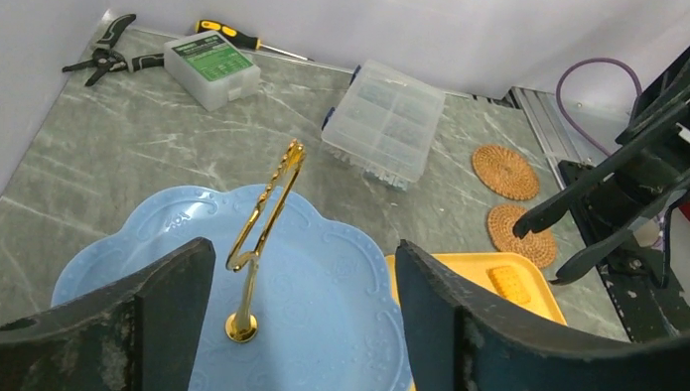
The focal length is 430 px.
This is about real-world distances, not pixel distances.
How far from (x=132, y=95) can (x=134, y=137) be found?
0.075 metres

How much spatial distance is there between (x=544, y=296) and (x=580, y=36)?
1.543ft

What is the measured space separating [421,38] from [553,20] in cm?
21.2

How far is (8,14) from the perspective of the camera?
0.395 m

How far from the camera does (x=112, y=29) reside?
0.590 m

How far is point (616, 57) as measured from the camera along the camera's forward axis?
0.775 metres

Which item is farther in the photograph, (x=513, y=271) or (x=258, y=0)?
(x=258, y=0)

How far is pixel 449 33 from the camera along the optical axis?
71.8 centimetres

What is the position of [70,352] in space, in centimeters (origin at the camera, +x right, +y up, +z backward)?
(-4.2, -2.4, -6.2)

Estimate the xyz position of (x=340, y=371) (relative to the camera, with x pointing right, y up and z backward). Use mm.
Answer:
(-2, -79, -192)

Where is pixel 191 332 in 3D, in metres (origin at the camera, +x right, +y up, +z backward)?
(-0.044, -0.040, -0.121)

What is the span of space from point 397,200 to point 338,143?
0.106 m

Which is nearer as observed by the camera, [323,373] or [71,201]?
[323,373]

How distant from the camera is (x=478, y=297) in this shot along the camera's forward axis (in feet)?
0.311

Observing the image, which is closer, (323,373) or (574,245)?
(323,373)

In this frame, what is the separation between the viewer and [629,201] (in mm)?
591

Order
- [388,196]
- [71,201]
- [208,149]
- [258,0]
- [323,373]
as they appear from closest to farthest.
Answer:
1. [323,373]
2. [71,201]
3. [208,149]
4. [388,196]
5. [258,0]

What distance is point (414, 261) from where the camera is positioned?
0.120 metres

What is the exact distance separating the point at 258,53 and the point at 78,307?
2.171 ft

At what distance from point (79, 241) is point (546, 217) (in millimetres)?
408

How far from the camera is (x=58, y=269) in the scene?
376mm

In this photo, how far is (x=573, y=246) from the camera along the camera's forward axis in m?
0.597

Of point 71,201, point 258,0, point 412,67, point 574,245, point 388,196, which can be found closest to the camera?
point 71,201
